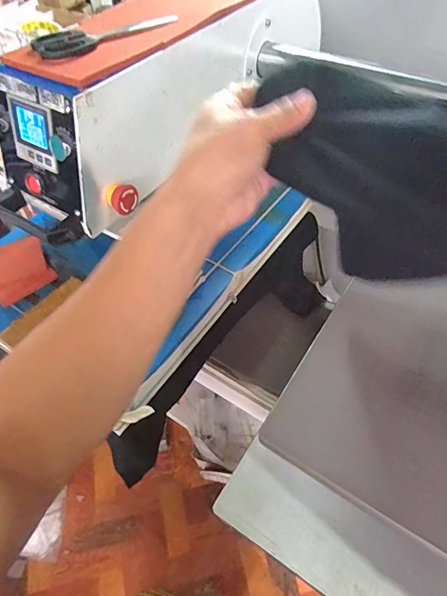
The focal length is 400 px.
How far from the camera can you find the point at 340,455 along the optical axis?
0.564 m

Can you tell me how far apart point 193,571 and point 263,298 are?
978mm

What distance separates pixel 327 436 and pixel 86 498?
3.634 ft

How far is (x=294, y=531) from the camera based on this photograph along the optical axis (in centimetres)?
49.7

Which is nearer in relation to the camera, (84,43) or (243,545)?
(84,43)

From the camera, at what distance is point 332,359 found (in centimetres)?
64.0

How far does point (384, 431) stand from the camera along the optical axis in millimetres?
586

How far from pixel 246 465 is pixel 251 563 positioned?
0.906 m

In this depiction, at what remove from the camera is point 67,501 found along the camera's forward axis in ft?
4.421

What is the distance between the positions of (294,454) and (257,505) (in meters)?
0.085

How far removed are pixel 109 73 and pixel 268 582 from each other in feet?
4.471

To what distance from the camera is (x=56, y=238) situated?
48.7 cm

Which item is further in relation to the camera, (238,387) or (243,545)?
(243,545)

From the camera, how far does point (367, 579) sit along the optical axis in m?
0.457

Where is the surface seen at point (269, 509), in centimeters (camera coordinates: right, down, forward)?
(6.0, 27.4, 51.5)

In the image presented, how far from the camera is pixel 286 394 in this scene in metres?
0.603

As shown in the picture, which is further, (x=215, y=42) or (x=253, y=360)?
(x=253, y=360)

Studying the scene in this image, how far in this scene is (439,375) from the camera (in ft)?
2.056

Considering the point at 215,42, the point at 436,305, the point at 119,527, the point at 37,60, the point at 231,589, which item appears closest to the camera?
the point at 37,60

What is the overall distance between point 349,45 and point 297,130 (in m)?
0.832

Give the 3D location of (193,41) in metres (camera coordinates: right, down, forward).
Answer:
(-0.037, -0.319, 0.494)

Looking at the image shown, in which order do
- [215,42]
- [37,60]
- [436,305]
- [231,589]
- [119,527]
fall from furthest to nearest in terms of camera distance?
[119,527] > [231,589] > [436,305] > [215,42] > [37,60]

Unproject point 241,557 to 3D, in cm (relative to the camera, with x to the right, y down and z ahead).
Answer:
(5.6, 81.2, 124.2)
